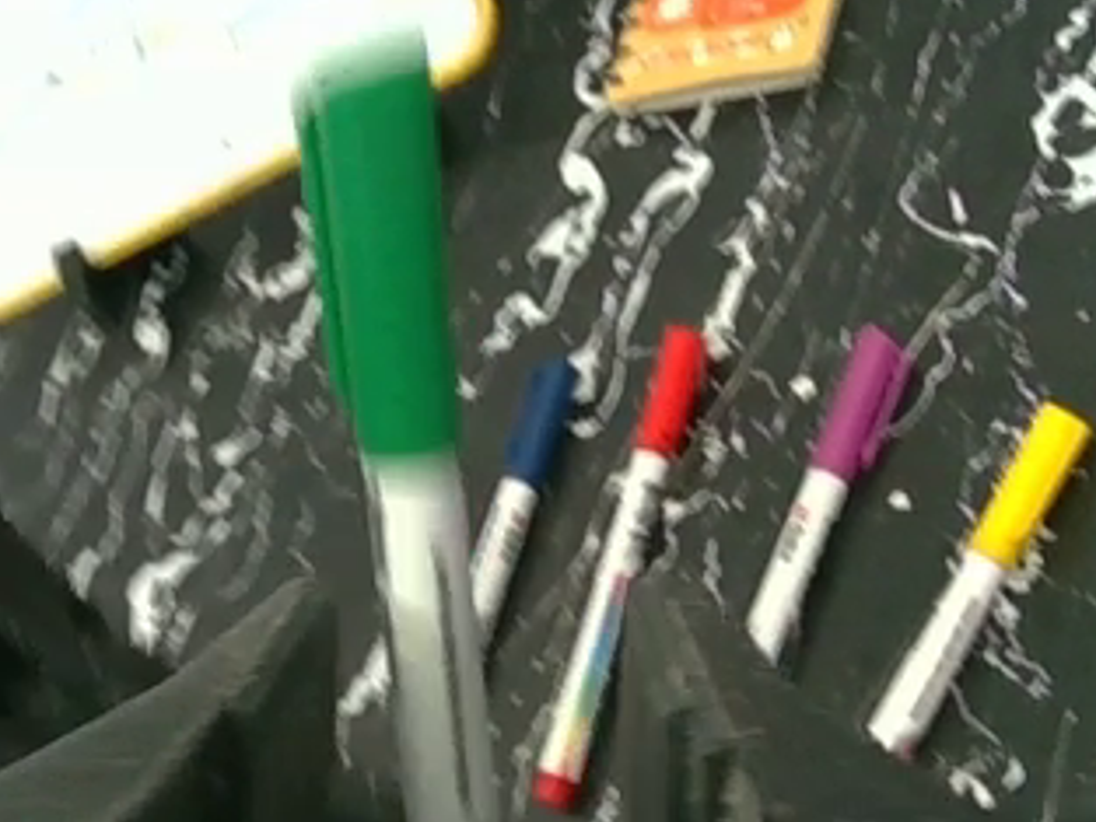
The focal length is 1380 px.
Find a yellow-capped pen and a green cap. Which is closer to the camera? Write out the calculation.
Yellow-capped pen: at (1055, 438), depth ≈ 31.2 cm
Green cap: at (362, 103), depth ≈ 13.1 cm
Depths: 13.1 < 31.2
Closer to the camera: green cap
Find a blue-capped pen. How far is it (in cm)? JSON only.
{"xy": [533, 445], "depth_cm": 41.2}
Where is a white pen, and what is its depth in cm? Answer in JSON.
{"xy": [852, 435], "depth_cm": 34.9}
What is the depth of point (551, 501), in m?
0.411
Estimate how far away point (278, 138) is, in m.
0.540
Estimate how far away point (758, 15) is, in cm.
44.4
